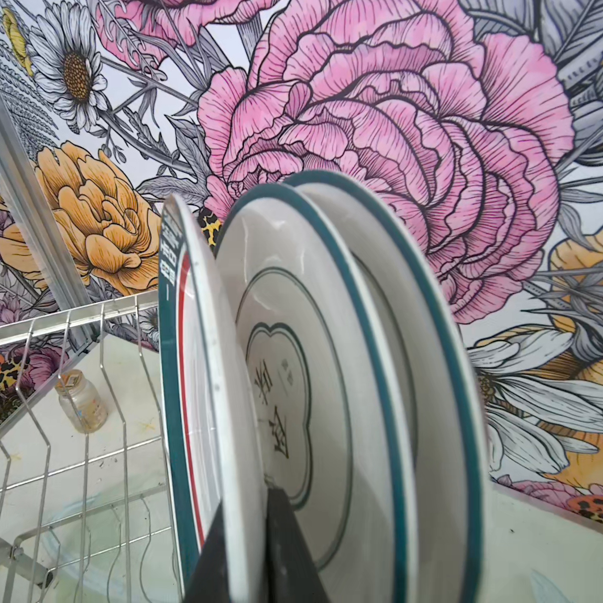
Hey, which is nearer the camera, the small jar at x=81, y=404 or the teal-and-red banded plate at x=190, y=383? teal-and-red banded plate
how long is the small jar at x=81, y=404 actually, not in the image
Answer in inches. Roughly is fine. 4
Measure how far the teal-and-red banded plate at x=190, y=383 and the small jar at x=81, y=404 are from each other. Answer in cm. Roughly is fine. 39
